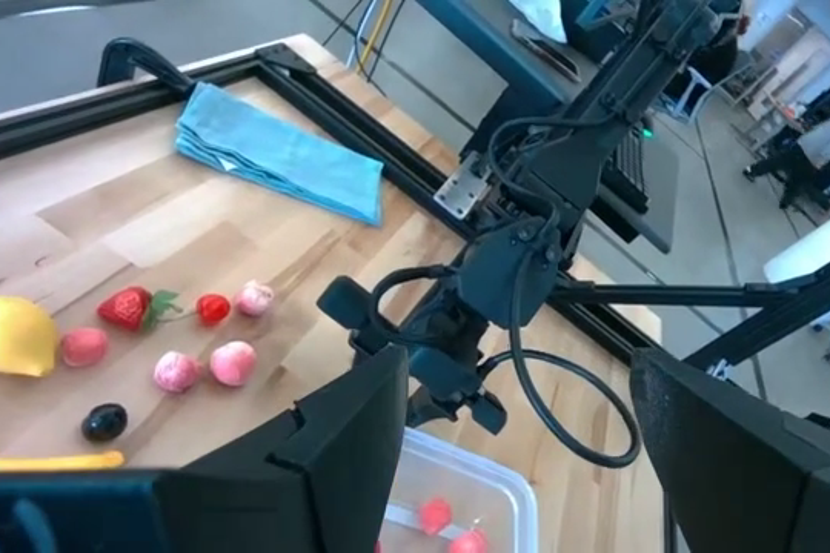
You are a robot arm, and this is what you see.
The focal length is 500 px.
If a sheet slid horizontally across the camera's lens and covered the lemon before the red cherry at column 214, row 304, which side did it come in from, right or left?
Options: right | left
left

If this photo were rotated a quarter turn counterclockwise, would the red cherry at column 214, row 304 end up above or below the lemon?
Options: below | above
above

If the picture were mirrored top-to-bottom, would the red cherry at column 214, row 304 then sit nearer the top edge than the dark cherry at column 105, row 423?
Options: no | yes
no

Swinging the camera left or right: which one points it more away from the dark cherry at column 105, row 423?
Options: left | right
right

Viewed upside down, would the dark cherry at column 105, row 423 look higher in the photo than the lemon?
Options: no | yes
yes

